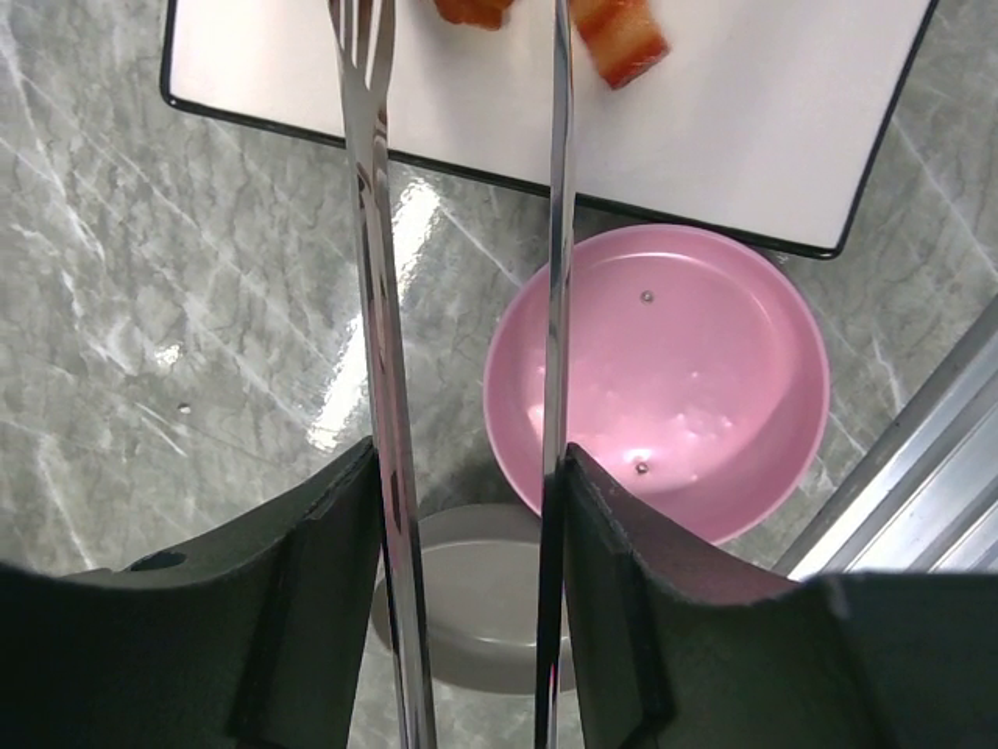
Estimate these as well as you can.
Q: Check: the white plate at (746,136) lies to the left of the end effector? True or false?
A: false
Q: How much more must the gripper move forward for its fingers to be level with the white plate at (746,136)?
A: 9.1 centimeters
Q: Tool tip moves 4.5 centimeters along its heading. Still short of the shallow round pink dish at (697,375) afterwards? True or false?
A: true
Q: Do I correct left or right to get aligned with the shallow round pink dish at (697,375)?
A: right
